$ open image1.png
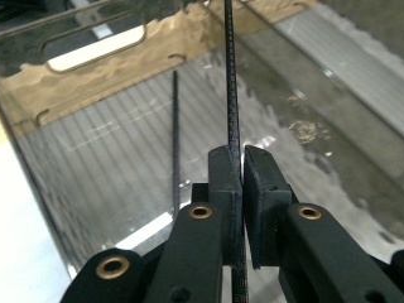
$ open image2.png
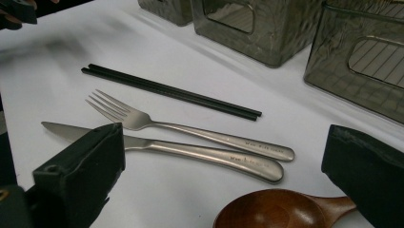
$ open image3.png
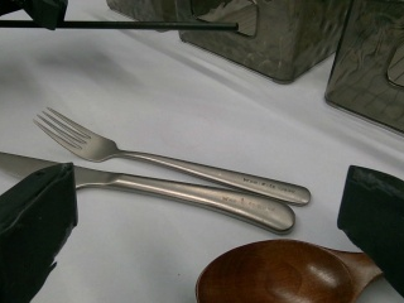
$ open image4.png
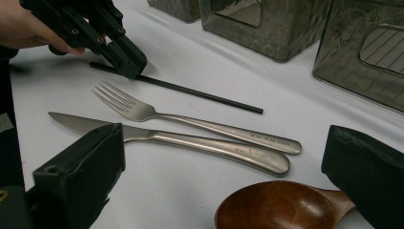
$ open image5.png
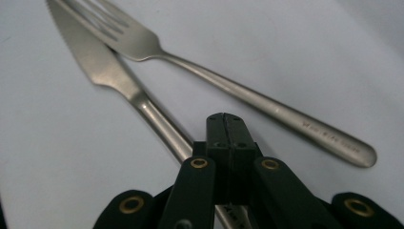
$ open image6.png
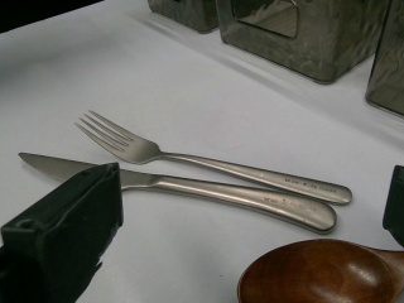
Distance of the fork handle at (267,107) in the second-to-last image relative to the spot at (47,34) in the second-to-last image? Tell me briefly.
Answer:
15.6 cm or so.
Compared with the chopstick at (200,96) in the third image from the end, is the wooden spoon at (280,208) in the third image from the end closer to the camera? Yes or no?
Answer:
yes
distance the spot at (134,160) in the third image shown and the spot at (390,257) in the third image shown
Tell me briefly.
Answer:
Roughly 15.0 cm.
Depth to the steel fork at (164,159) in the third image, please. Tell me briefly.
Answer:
18.4 cm, roughly.
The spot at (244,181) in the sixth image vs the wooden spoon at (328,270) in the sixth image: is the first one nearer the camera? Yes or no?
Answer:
no
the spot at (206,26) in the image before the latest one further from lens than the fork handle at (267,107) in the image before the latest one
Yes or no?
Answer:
yes
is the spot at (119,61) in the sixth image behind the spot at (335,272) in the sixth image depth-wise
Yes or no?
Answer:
yes
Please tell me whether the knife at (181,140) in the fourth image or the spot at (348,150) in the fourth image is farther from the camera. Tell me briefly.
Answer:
That's the knife at (181,140) in the fourth image.
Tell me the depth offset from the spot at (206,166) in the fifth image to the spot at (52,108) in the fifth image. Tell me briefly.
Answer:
Depth difference is 6.0 cm.
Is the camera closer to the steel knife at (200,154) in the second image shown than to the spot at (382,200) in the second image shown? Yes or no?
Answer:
no
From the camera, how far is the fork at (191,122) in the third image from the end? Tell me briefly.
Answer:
That's 18.3 cm.
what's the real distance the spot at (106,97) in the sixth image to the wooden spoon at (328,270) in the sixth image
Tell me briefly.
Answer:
Roughly 24.2 cm in a straight line.
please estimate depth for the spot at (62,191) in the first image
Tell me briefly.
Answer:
21.4 cm.
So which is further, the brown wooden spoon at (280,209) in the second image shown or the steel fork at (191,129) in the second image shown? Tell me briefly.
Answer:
That would be the steel fork.
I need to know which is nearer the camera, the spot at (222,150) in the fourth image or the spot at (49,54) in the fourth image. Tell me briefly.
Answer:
The spot at (222,150) in the fourth image, it seems.
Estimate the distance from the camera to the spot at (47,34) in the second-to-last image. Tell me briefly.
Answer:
Roughly 14.3 cm from the viewpoint.
